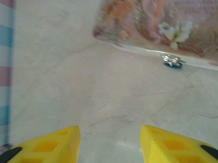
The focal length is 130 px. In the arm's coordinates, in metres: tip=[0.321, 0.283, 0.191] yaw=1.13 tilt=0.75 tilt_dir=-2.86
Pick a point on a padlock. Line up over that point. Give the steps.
Padlock: pixel (172, 62)
Going straight down, the gripper lands at: (159, 107)
Error right in the picture: about 0.030 m
Error up in the picture: about 0.067 m
Picture right, in the arm's axes = (cos(yaw), sin(yaw)) = (cos(1.13), sin(1.13)) = (0.427, 0.904)
Picture up, in the arm's axes = (-sin(yaw), cos(yaw)) = (-0.904, 0.427)
Move = error right * picture right + error up * picture up = 0.030 * (0.427, 0.904) + 0.067 * (-0.904, 0.427) = (-0.048, 0.056) m
Goal = tip + move = (0.321, 0.283) + (-0.048, 0.056) = (0.273, 0.339) m
Distance to move = sqrt((-0.048)^2 + 0.056^2) = 0.074 m
Lined up before the move (within 0.02 m)? 0.074 >= 0.02, so no
